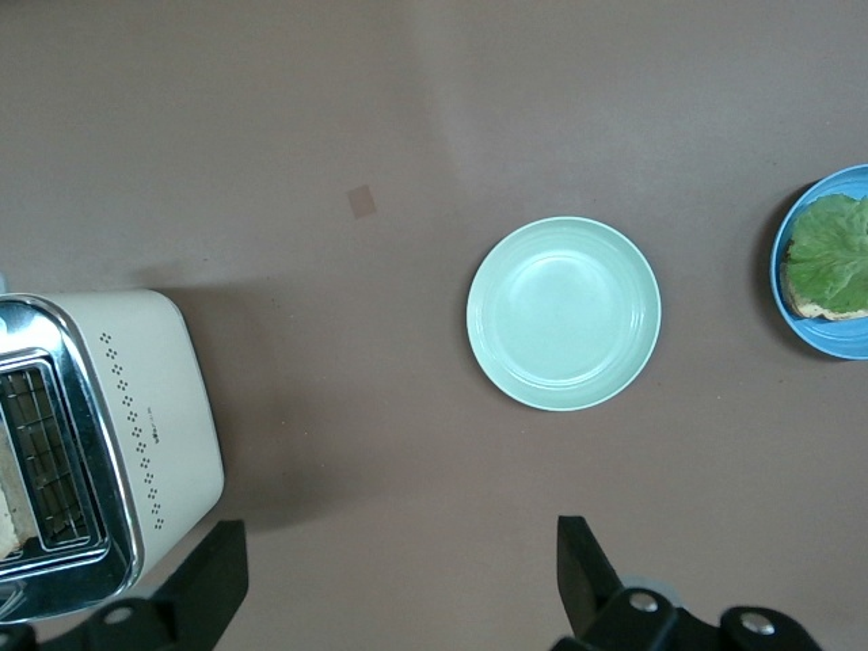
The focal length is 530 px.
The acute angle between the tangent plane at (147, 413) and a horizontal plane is 88°.
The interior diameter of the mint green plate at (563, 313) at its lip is 18 cm.
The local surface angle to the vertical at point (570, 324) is 90°.
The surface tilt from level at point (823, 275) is 33°.
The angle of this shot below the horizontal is 85°.
